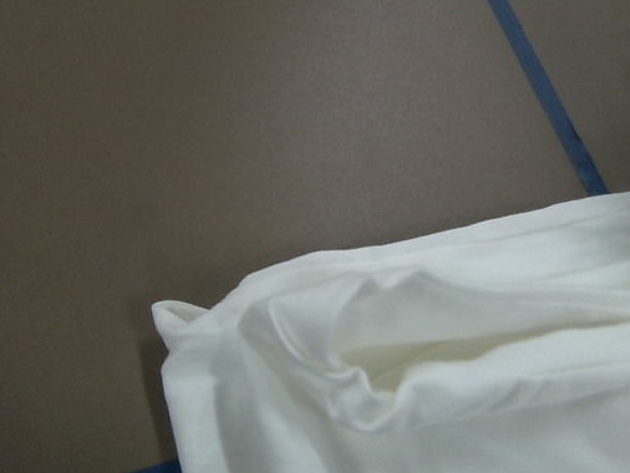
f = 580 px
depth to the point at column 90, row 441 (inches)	6.9
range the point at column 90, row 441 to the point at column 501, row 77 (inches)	8.3
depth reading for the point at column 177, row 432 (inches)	7.0
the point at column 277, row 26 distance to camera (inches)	9.6
